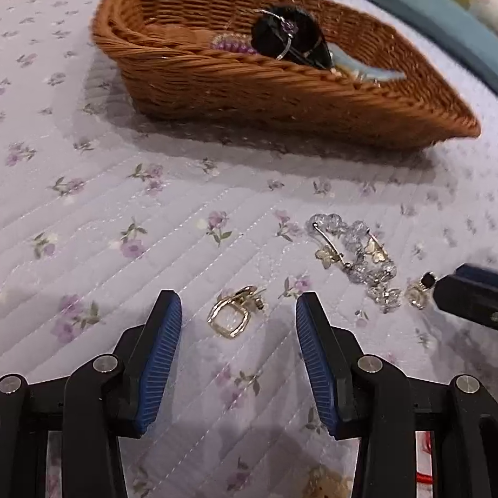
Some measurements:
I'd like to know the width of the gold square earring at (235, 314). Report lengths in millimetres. 14 mm
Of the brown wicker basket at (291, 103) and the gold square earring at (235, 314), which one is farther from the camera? the brown wicker basket
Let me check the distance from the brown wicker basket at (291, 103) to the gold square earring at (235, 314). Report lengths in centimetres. 12.0 cm
